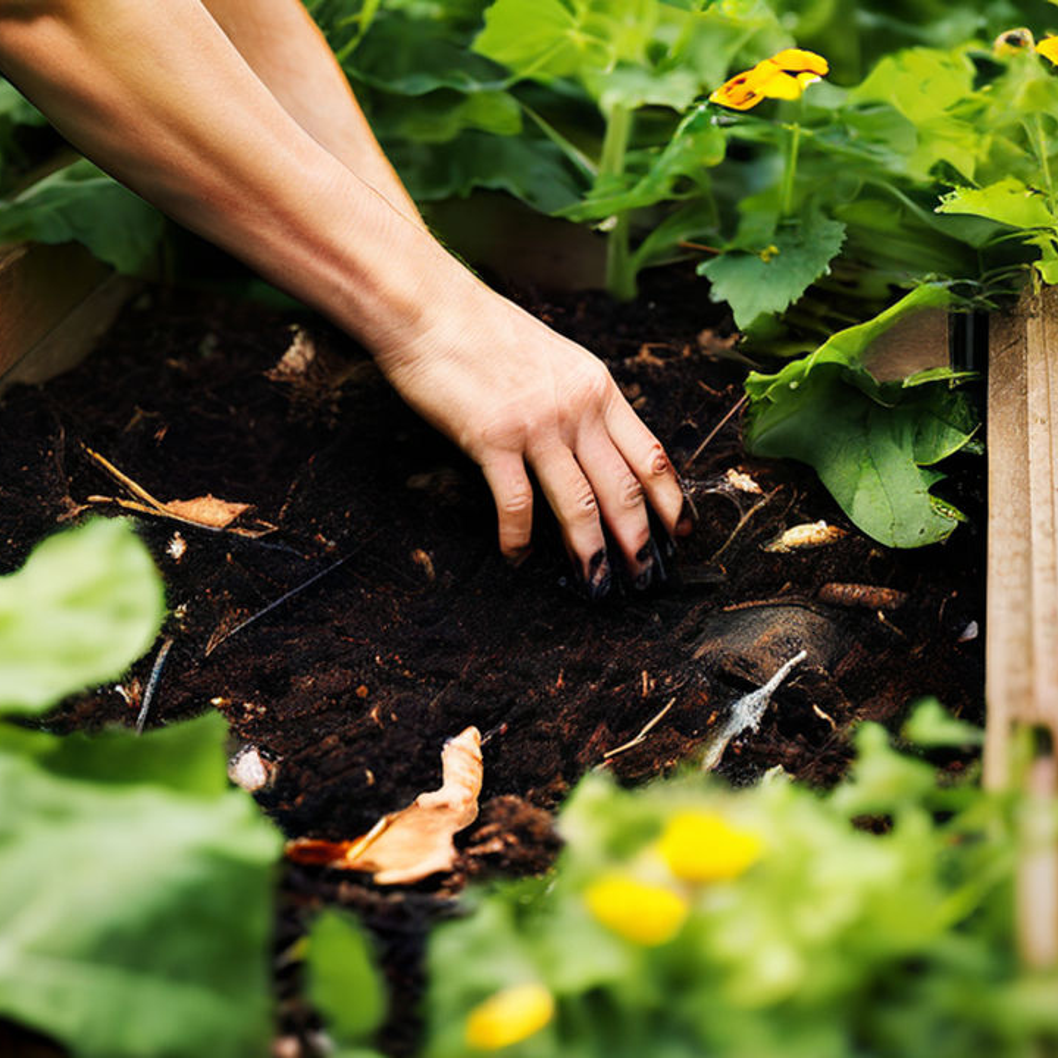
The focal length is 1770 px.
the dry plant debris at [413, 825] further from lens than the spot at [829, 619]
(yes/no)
No
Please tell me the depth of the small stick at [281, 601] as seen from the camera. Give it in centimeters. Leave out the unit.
107.2
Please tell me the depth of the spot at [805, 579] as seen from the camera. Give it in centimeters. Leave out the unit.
107.9
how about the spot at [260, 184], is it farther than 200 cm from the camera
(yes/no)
No
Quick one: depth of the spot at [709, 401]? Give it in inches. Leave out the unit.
46.9
